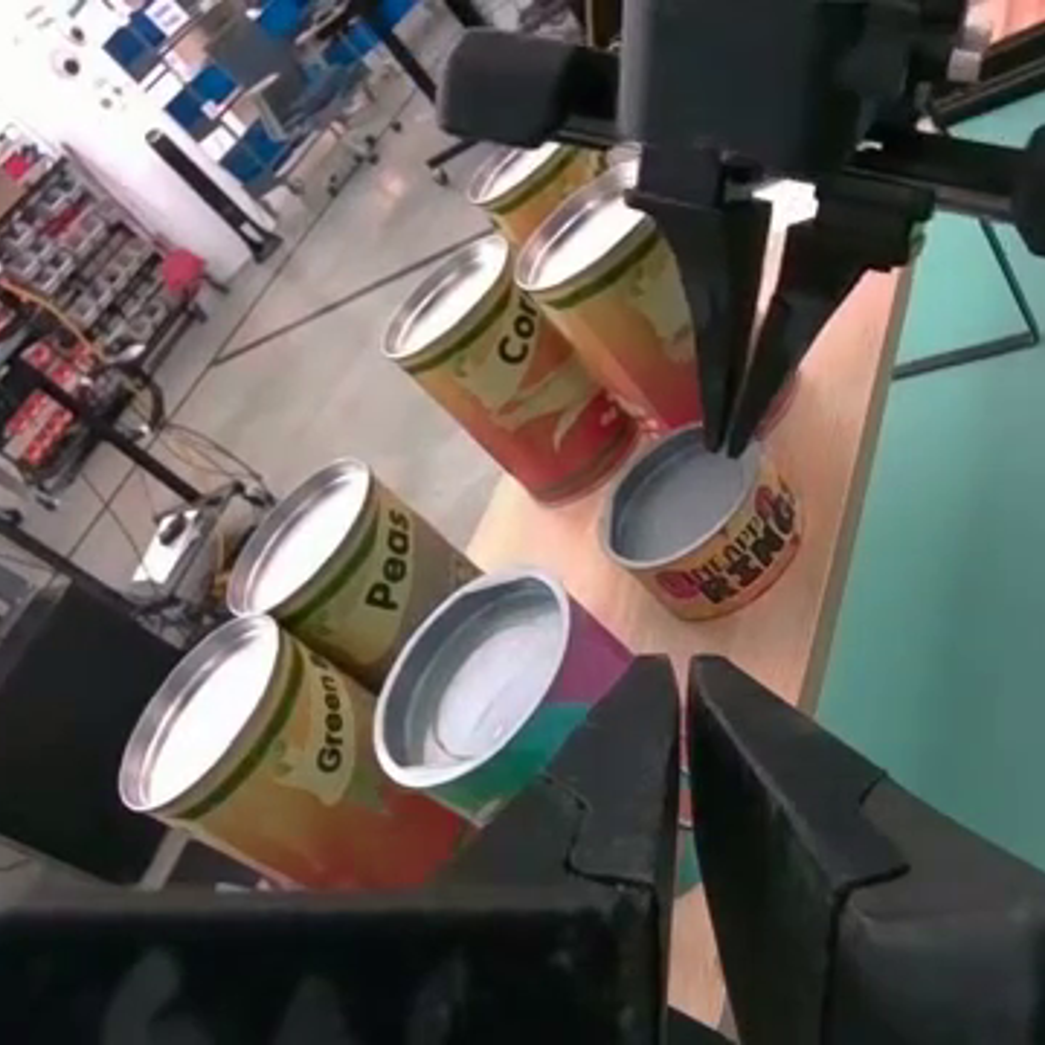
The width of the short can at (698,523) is 65 millimeters.
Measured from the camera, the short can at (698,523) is 311 millimeters away.
